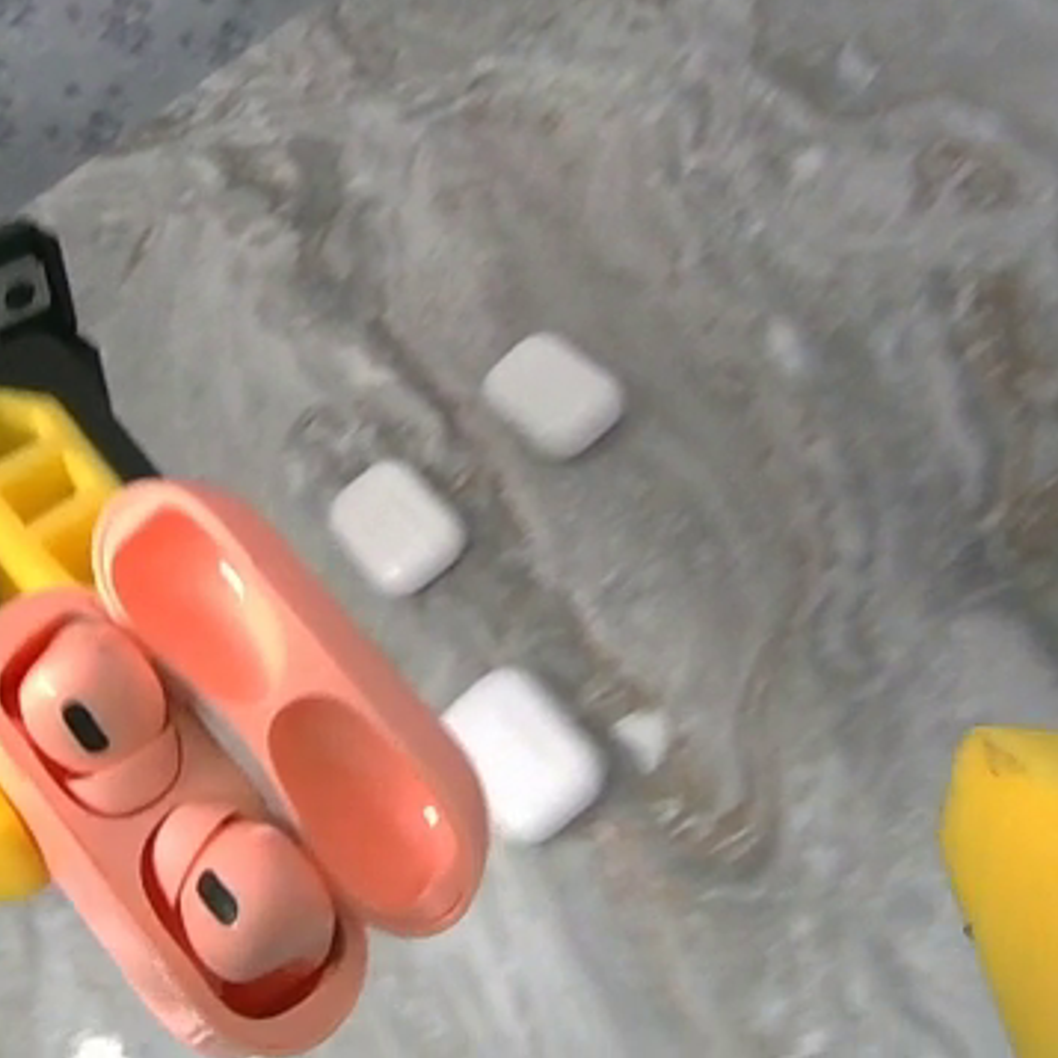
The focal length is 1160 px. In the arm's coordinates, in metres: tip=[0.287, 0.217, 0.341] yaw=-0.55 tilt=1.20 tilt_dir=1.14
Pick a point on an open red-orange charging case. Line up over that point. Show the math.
Open red-orange charging case: pixel (226, 801)
Going straight down, the gripper lands at: (492, 933)
Error right in the image ≈ -0.028 m
Error up in the image ≈ 0.015 m
Image right, in the arm's axes = (cos(yaw), sin(yaw)) = (cos(-0.55), sin(-0.55)) = (0.853, -0.523)
Image up, in the arm's axes = (-sin(yaw), cos(yaw)) = (0.523, 0.853)
Move = error right × image right + error up × image up = -0.028 × (0.853, -0.523) + 0.015 × (0.523, 0.853) = (-0.016, 0.027) m
Target = tip + move = (0.287, 0.217) + (-0.016, 0.027) = (0.271, 0.244) m
Length of the move = √((-0.016)² + 0.027²) = 0.031 m
Lined up before the move (within 0.02 m)? 0.031 ≥ 0.02, so no
